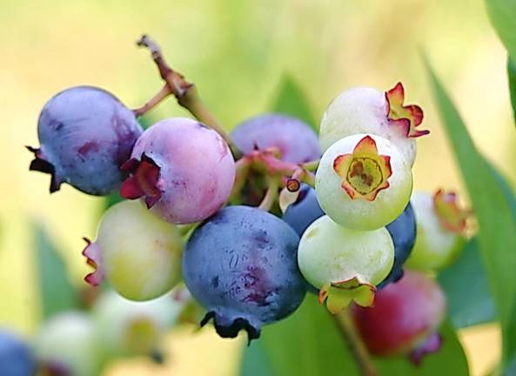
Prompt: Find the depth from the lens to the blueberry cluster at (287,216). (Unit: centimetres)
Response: 19 cm, roughly.

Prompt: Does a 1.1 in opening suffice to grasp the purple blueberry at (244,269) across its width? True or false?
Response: true

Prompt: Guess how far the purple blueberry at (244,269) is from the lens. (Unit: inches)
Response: I'd say 7 in.

